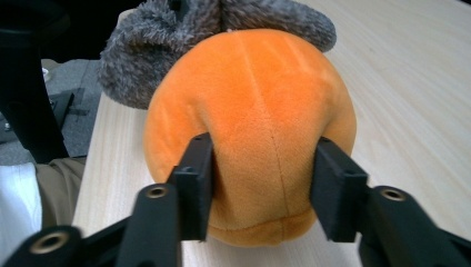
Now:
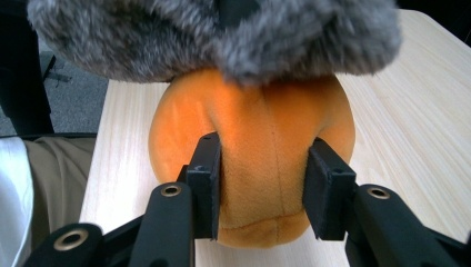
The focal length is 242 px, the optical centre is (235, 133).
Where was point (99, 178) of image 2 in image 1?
[92, 182]
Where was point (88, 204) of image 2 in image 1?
[81, 208]
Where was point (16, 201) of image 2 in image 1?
[27, 219]
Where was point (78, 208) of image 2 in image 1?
hidden
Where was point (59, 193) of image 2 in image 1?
[67, 207]
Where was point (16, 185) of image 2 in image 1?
[26, 204]
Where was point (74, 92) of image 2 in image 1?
[93, 124]
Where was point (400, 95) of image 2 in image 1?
[399, 64]
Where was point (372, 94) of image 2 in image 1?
[368, 67]
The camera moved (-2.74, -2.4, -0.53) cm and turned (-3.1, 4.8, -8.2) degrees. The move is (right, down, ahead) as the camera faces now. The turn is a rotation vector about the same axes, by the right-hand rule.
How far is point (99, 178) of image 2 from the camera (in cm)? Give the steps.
Match in image 1: (92, 182)
Lens distortion: small
Without the rotation = (92, 182) rotated by (3.1, -4.8, 8.2) degrees = (59, 148)
Disparity in x = 59 − 99 = -40 px
Pixels from centre = 59 − 235 = -176 px
Depth = (focal length × move right − pixels from centre × move ahead) / disparity = (242 × (-2.74) − (-176) × (-0.53)) / (-40) = (-663.08 − 93.28) / (-40) = -756.36 / (-40) = 18.9 cm
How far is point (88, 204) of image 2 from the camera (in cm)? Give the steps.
Match in image 1: (81, 208)
Lens distortion: small
Without the rotation = (81, 208) rotated by (3.1, -4.8, 8.2) degrees = (44, 173)
Disparity in x = 44 − 88 = -44 px
Pixels from centre = 44 − 235 = -191 px
Depth = (focal length × move right − pixels from centre × move ahead) / disparity = (242 × (-2.74) − (-191) × (-0.53)) / (-44) = (-663.08 − 101.23) / (-44) = -764.31 / (-44) = 17.4 cm
